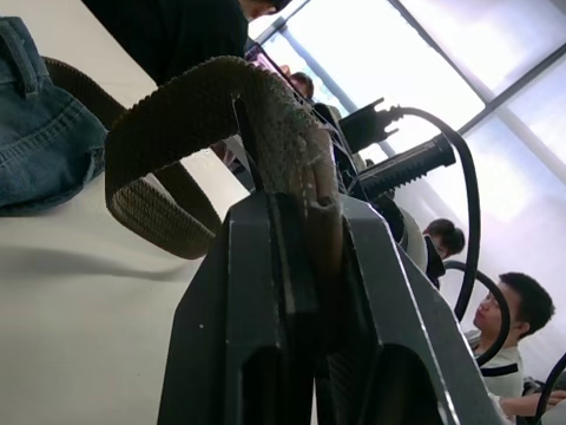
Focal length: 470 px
Q1. The surface at 28,118 closer than the surface at 177,371?
A1. No

Q2. how much behind the surface at 369,282 is the surface at 70,146
Round it. Use a full sentence.
A2. In this image, the surface at 70,146 is behind the surface at 369,282 by roughly 26 cm.

Q3. depth check: the surface at 184,359 beyond the surface at 228,73?
A3. No

